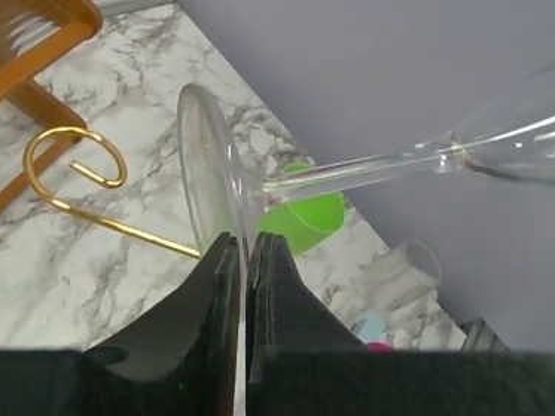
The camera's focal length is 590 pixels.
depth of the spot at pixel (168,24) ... 89.1 centimetres.
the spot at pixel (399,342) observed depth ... 81.8 centimetres.
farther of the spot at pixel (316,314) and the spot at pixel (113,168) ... The spot at pixel (113,168).
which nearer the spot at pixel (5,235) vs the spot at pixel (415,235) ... The spot at pixel (5,235).
